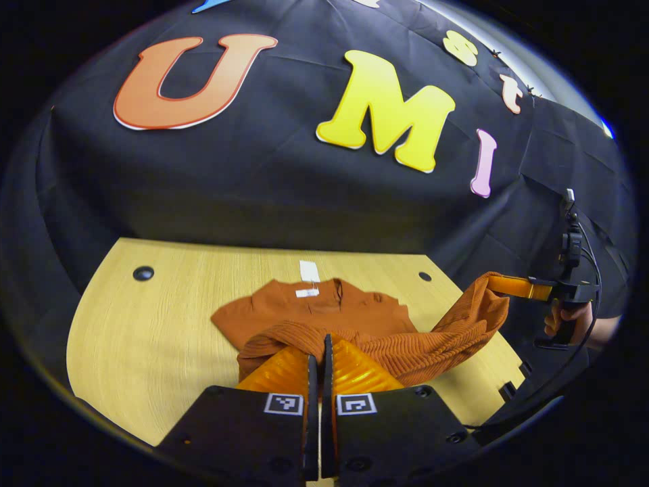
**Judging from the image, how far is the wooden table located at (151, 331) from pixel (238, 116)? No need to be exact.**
Looks like 487 millimetres.

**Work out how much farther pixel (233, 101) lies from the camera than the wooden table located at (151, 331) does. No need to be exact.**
Roughly 58 millimetres farther from the camera.

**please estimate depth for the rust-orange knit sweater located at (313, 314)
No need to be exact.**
Looks like 407 millimetres.

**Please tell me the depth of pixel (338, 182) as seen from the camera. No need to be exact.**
The depth is 483 millimetres.

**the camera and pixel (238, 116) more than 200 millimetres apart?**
Yes

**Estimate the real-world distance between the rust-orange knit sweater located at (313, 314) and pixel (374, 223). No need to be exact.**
It's about 335 millimetres.

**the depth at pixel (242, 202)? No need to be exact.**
448 millimetres, roughly.

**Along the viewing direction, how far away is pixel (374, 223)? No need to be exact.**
595 millimetres, roughly.

